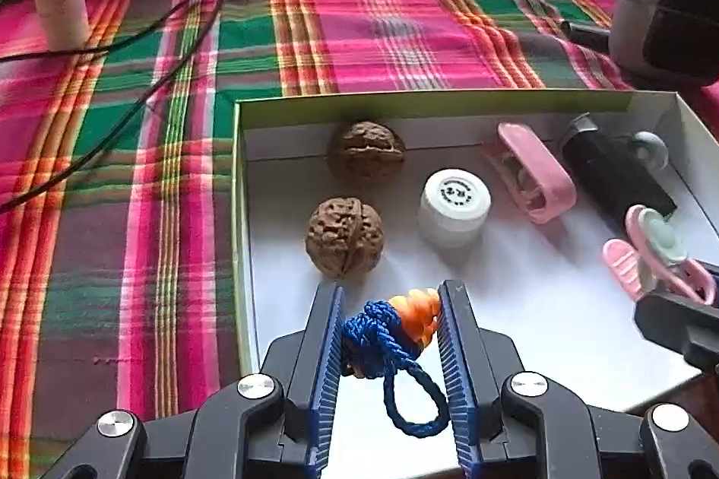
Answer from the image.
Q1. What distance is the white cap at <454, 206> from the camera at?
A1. 0.180 m.

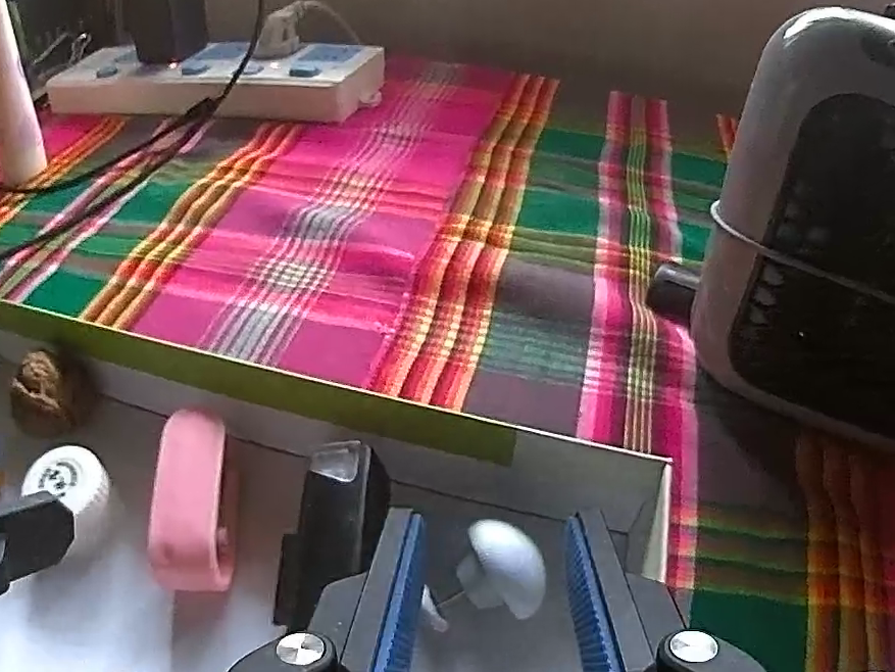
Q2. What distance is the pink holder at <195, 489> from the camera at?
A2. 0.141 m.

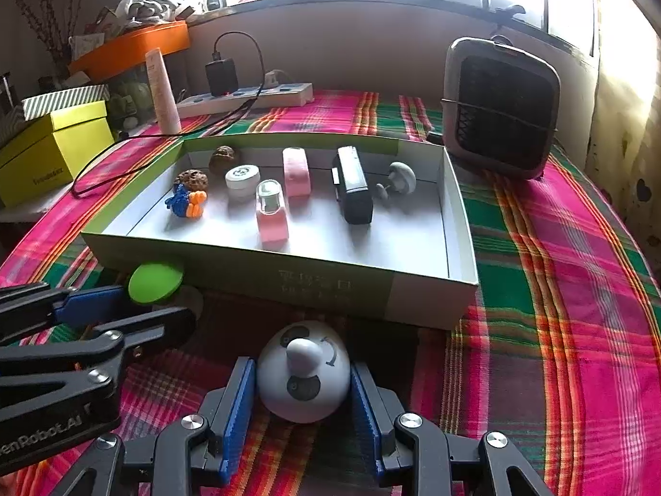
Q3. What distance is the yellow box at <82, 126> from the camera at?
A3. 0.346 m.

